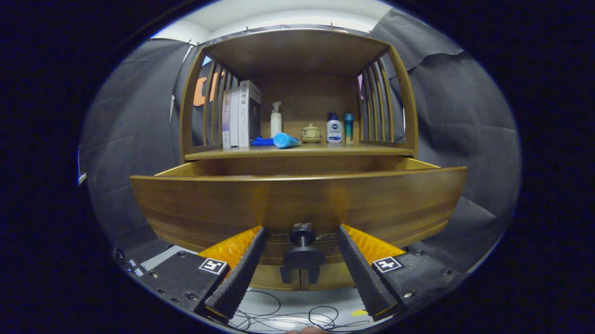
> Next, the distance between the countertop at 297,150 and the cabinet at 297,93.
43.9 centimeters
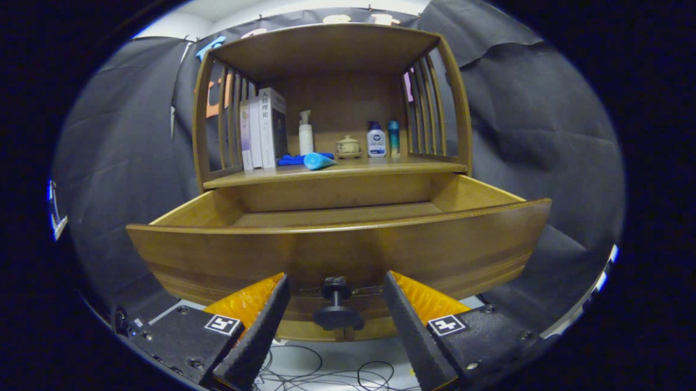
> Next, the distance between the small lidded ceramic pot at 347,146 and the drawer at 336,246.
49.0 centimeters
